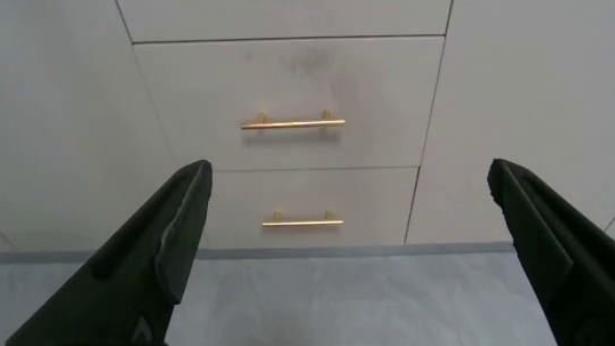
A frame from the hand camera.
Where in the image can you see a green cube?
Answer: green cube not visible
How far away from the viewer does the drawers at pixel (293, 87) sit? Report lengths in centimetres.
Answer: 54.2
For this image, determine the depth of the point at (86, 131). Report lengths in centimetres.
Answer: 60.4
